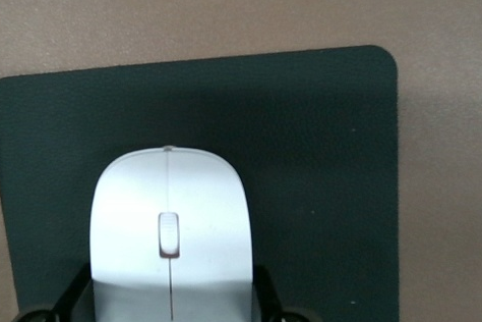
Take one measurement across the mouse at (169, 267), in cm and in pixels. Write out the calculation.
Actual size ≈ 5.7 cm
Opposite edges: (91, 267), (251, 267)
Size in the image = 251 - 91 = 160 px
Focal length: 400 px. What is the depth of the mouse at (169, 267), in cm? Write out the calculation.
Depth = focal length × actual size / size in the image = 400 × 5.7 / 160 = 14.2 cm
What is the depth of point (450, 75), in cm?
15.6
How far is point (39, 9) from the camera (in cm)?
14.9
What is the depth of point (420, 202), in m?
0.16
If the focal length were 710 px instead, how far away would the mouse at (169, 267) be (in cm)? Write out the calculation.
Depth = focal length × actual size / size in the image = 710 × 5.7 / 160 = 25.3 cm
